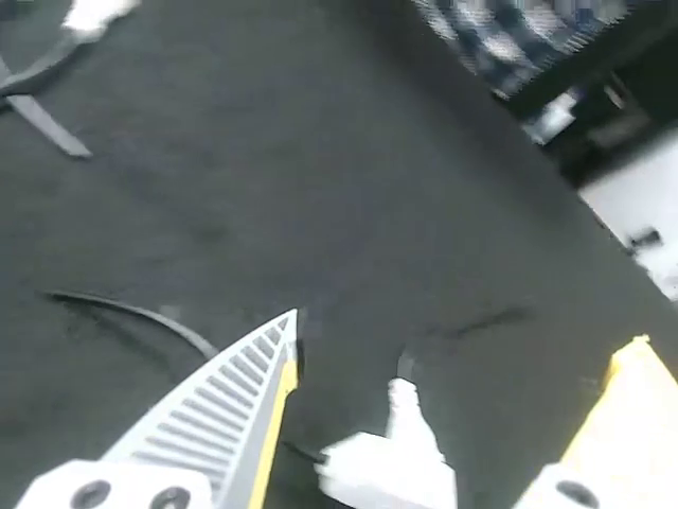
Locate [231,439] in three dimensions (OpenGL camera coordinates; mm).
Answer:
(-17, -35, -88)

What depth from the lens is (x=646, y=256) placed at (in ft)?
3.556

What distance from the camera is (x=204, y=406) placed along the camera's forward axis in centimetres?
9.4

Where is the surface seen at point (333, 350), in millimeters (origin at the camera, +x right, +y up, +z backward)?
(3, -51, -241)

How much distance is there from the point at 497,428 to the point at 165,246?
0.206 m

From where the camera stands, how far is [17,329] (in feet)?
0.601

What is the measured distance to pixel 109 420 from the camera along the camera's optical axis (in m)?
0.186

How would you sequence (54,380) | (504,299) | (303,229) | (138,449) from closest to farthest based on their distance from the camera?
(138,449) → (54,380) → (303,229) → (504,299)

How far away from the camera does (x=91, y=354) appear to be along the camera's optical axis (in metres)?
0.192

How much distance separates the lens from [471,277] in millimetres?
313

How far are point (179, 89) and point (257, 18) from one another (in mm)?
87

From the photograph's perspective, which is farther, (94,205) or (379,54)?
(379,54)

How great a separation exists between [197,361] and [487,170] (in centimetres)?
26.8

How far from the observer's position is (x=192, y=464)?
82 mm

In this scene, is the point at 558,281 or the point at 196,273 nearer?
the point at 196,273

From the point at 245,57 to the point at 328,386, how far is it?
195 mm

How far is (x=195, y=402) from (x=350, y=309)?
0.544 ft

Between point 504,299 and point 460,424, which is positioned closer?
point 460,424

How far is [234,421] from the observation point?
9.2cm

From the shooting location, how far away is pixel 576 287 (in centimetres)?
37.1

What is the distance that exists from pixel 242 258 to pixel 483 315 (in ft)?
0.529

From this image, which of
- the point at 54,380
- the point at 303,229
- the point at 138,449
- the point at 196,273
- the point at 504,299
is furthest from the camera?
the point at 504,299

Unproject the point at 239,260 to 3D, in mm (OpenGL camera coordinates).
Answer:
(-43, -6, -236)
